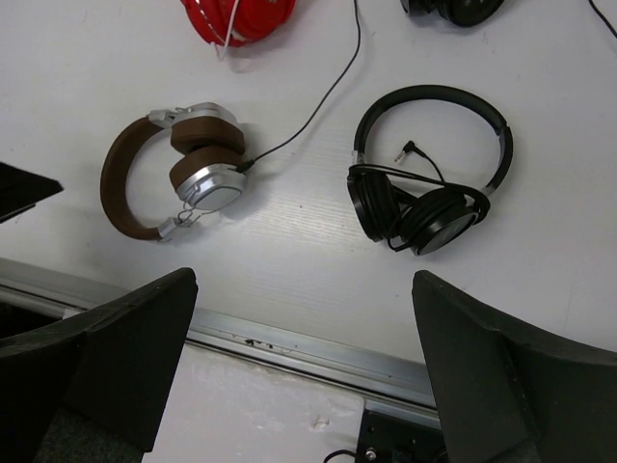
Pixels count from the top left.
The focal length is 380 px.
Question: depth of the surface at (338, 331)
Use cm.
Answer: 39.8 centimeters

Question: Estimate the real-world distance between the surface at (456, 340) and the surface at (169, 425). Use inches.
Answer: 17.3 inches

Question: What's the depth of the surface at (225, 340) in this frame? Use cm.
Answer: 43.6 centimeters

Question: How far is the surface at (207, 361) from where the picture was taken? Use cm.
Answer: 42.7 centimeters

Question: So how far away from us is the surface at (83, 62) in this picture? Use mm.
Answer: 543 millimeters

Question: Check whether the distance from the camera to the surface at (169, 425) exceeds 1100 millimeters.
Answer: nope

